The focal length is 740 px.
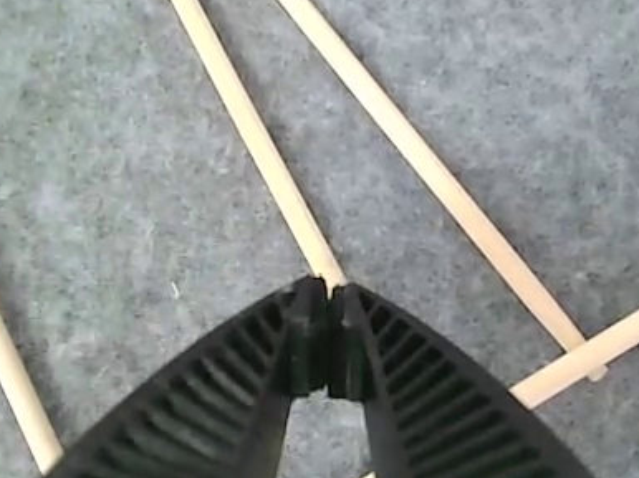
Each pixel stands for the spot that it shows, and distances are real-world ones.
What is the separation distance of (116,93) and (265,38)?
1.47 inches

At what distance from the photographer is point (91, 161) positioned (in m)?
0.179

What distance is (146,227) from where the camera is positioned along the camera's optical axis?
176 millimetres

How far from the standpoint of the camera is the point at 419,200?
0.164 metres

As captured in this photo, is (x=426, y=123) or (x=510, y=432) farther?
(x=426, y=123)

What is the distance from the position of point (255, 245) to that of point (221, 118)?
3.1 centimetres

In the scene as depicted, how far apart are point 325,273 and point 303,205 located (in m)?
0.016

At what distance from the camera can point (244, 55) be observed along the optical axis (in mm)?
173

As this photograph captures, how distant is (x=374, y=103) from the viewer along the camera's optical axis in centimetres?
16.4

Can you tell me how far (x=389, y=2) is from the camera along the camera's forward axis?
16.7cm

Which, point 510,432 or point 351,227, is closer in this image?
point 510,432

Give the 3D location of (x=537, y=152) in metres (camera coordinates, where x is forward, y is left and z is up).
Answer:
(0.160, -0.048, 0.019)

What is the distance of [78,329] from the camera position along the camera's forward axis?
17.7cm

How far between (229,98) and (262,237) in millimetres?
32

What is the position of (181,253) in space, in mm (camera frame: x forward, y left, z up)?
(174, 31, -3)

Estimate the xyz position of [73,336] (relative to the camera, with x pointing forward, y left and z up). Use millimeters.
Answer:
(178, 55, -22)

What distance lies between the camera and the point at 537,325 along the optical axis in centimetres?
15.8

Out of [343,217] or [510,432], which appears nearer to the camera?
[510,432]

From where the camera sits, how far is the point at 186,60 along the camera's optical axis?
176 millimetres
